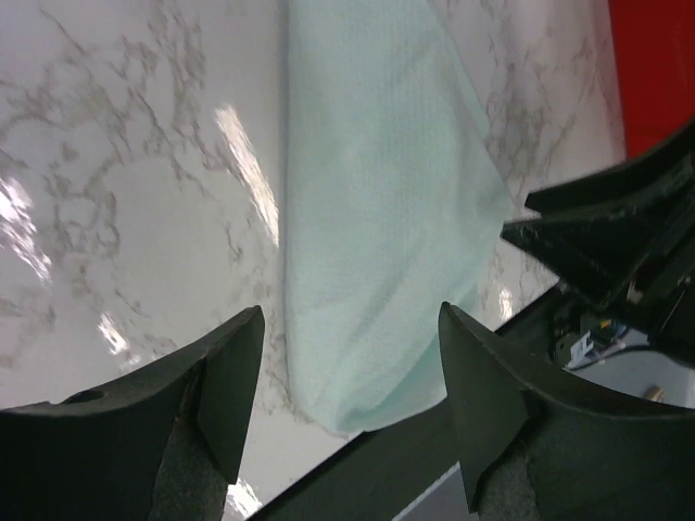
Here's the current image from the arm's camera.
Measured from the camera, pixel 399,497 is 41.4 cm away.
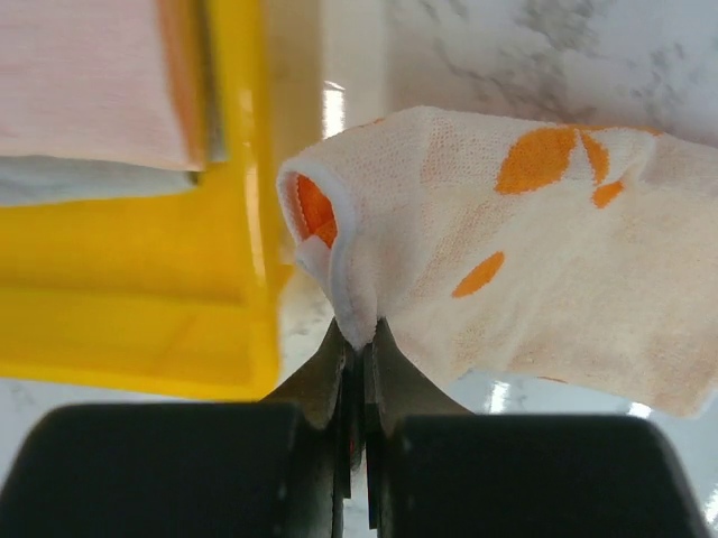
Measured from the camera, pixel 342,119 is 20.4 cm away.
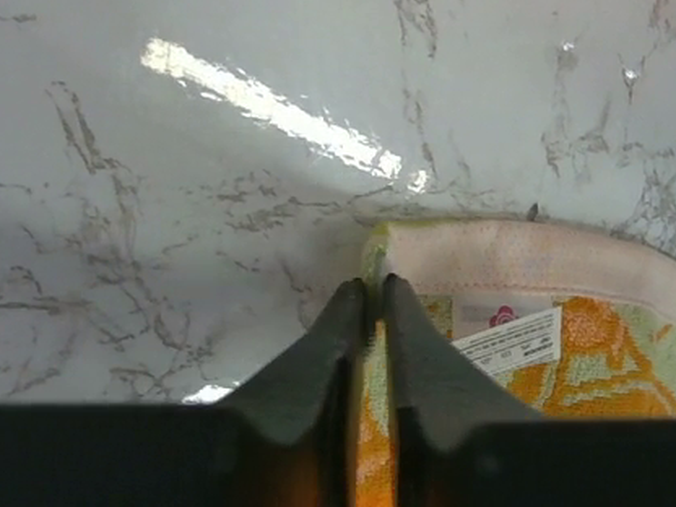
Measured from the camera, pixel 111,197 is 13.3 cm away.
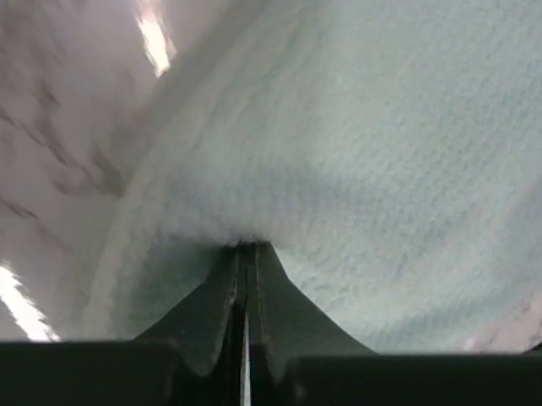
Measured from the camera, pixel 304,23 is 11.8 cm away.
